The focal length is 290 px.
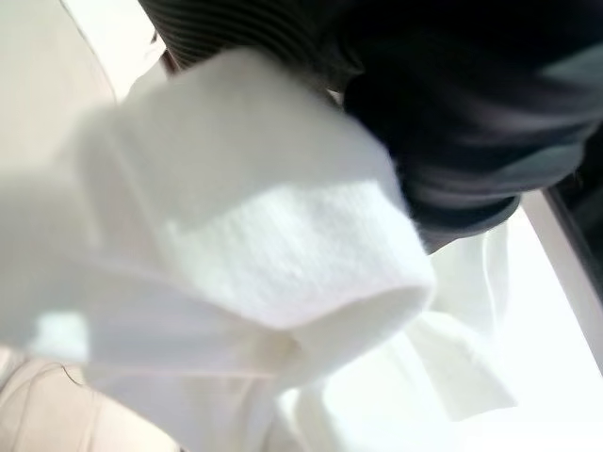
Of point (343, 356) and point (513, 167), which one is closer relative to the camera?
point (513, 167)

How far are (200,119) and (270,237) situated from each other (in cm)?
2.7

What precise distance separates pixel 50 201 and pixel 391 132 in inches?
2.88

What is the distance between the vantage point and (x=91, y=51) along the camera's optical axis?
55.1 cm

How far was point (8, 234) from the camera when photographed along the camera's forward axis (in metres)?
0.068

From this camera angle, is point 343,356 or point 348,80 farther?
point 343,356

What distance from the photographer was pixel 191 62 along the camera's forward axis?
6.4 centimetres

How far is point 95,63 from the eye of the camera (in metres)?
0.559

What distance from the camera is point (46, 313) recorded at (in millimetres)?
72

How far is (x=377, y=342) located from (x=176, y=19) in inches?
3.12

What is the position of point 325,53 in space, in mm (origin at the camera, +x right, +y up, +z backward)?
(3, 33, -50)

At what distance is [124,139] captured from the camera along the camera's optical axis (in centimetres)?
5.7

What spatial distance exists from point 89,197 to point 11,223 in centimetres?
2.3

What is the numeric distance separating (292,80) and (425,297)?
51 mm

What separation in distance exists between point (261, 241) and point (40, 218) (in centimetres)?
5.2

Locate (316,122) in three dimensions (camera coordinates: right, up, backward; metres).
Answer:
(0.001, 0.023, -0.056)

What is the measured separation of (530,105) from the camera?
0.133ft

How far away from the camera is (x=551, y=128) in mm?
45

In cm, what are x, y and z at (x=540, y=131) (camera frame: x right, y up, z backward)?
(3.6, 1.8, -4.6)

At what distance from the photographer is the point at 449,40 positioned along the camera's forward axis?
0.038m
